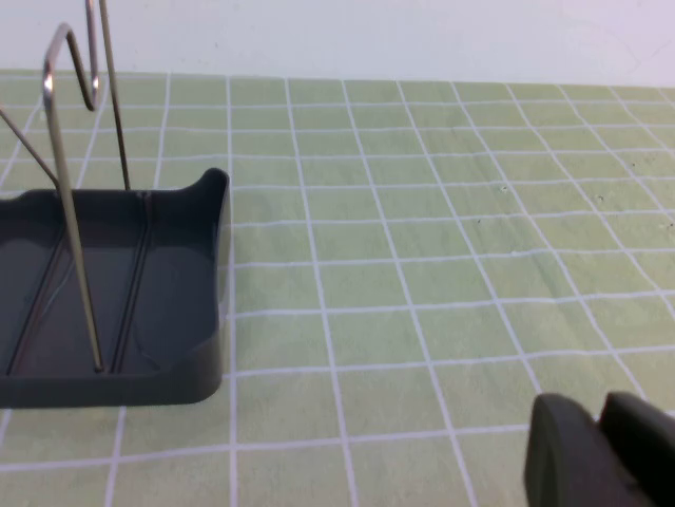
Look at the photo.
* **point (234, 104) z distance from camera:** 56 centimeters
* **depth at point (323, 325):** 37 centimeters
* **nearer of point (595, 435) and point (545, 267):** point (595, 435)
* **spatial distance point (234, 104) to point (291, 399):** 32 centimeters
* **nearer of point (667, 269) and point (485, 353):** point (485, 353)
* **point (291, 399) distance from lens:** 33 centimeters
